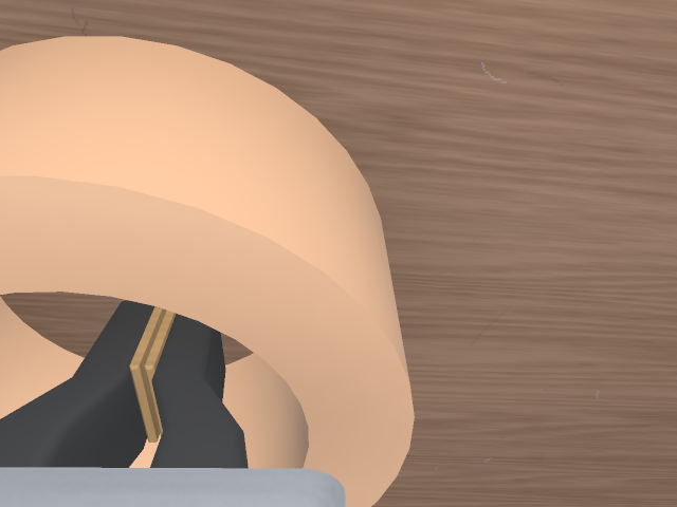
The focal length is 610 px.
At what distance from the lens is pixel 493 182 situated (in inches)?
5.39

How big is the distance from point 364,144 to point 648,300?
0.09m

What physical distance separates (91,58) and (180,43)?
0.056 feet

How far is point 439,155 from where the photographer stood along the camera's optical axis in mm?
132

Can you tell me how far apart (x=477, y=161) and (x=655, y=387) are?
0.11m

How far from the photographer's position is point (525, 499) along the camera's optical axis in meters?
0.23

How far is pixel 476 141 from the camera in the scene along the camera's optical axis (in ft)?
0.43

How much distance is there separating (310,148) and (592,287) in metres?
0.09

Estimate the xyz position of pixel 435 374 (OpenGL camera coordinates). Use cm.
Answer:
(2.8, -3.5, -17.9)

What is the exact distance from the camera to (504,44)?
117 mm

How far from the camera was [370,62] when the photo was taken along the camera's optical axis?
118 millimetres

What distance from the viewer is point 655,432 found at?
0.20m

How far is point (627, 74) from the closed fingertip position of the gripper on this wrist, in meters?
0.11

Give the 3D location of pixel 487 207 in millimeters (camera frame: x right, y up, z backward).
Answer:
(35, 11, -141)

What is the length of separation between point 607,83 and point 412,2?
44 mm

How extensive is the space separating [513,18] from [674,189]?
6.0 centimetres

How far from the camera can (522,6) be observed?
0.370ft

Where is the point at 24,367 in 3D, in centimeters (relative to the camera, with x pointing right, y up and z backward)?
(-7.7, -2.8, -15.2)

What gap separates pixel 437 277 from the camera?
15.4 cm
